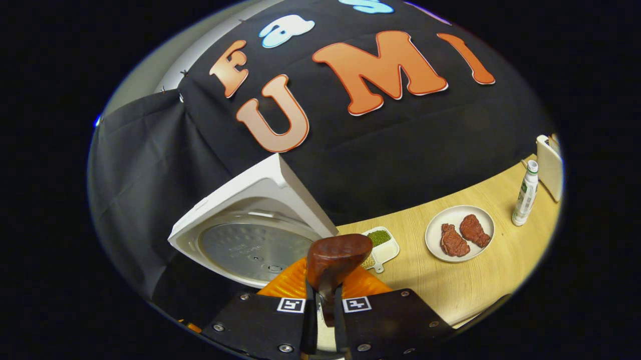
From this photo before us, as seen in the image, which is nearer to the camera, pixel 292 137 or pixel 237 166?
pixel 292 137

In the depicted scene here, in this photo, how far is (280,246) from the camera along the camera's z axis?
0.163 metres

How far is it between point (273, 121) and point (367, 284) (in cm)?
64.5

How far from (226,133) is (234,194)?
0.752 meters

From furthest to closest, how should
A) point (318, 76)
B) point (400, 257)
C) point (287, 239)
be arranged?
point (318, 76) → point (400, 257) → point (287, 239)

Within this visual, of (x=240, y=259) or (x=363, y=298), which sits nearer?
(x=363, y=298)

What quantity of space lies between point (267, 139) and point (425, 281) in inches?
30.61

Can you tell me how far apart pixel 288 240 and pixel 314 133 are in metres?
0.485

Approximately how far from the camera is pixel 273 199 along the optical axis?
119 mm

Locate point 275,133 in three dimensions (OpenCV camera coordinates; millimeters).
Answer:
(-185, -233, 604)

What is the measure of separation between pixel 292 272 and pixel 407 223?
48.9cm

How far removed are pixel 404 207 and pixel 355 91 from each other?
0.550m

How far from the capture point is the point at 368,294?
7.4cm

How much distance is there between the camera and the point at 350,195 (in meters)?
0.671

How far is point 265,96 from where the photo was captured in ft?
1.679

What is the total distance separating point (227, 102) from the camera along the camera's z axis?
0.565 metres

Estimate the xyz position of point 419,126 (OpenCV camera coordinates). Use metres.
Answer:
(0.323, -0.213, 0.424)

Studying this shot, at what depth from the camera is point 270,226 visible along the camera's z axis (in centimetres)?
14.0

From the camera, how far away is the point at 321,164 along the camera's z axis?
0.624 meters

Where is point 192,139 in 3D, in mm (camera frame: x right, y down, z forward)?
(-706, -278, 636)

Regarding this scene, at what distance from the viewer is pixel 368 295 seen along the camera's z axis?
7.3 centimetres

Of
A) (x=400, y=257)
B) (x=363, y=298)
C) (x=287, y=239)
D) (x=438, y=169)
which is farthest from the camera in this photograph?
(x=438, y=169)
